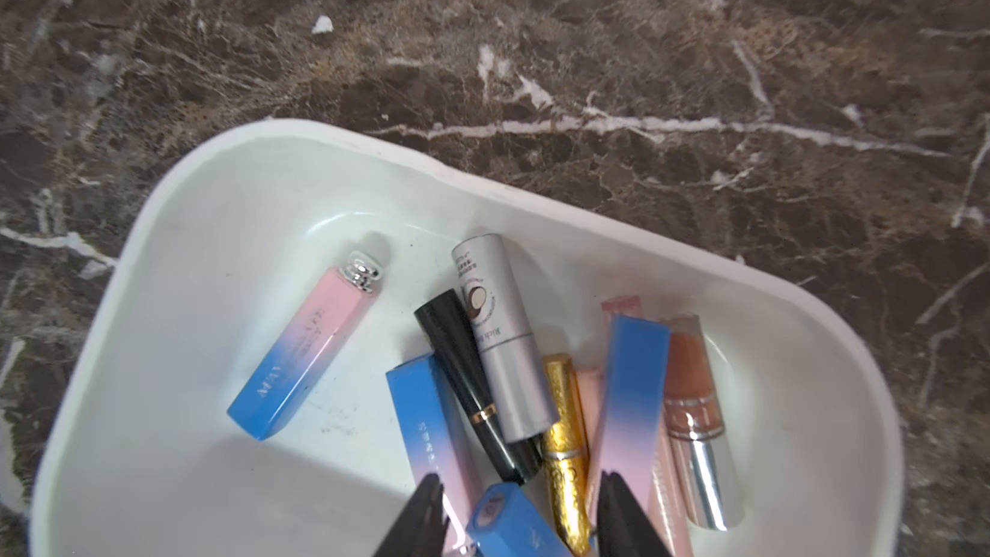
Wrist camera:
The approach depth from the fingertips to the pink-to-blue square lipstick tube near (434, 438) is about 48 millimetres.
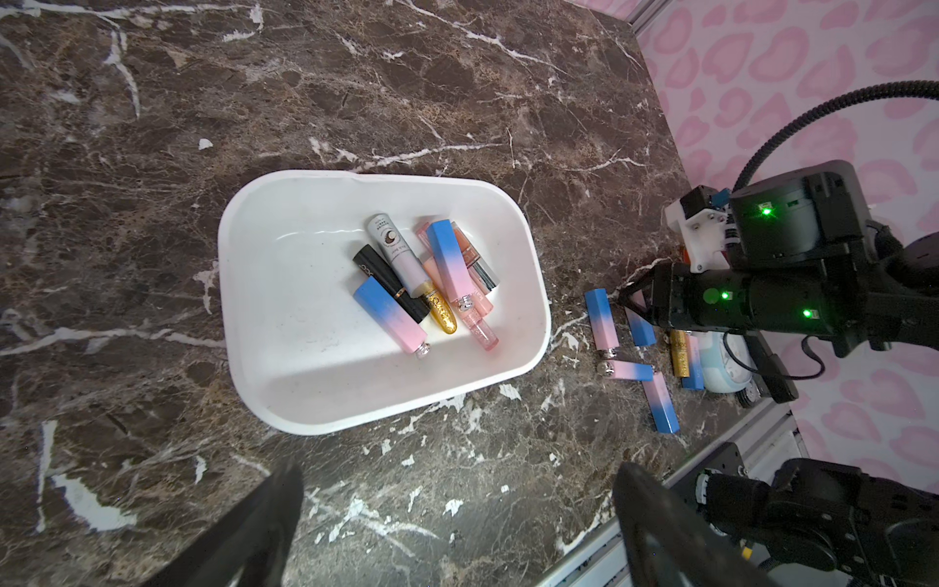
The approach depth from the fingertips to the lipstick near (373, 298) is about 182 millimetres.
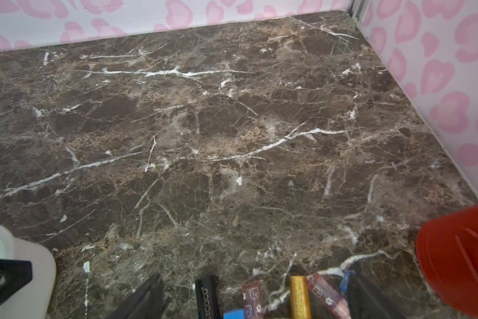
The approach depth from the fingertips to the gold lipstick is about 68 millimetres.
